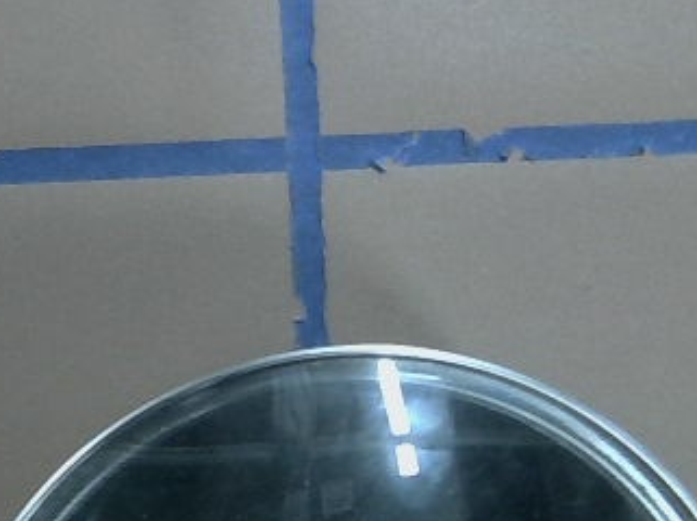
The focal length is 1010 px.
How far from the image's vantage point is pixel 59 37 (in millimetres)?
289

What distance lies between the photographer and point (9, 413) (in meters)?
0.28

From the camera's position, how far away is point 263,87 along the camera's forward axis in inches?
11.70

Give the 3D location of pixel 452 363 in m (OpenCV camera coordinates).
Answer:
(0.024, 0.025, 0.243)

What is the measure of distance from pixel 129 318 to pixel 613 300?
0.466 ft

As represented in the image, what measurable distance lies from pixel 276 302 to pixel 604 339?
9.7 centimetres

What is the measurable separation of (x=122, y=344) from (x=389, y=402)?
86 mm

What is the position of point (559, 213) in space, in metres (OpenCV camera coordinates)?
(0.061, -0.013, 0.309)

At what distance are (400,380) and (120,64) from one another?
0.12 meters

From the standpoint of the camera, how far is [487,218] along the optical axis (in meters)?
0.30

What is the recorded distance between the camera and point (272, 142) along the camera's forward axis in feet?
0.97

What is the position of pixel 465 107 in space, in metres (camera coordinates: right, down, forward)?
(0.033, -0.044, 0.306)

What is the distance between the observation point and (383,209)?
0.986 ft

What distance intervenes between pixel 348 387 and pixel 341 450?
1.6cm

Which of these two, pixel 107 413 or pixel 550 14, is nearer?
pixel 107 413

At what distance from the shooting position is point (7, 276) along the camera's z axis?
28.2 centimetres

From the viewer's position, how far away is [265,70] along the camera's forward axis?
0.30 m

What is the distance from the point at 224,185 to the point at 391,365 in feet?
0.27

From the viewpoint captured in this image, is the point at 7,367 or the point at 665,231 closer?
the point at 7,367

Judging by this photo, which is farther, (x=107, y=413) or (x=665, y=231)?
(x=665, y=231)

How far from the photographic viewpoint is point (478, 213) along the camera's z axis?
0.30 meters
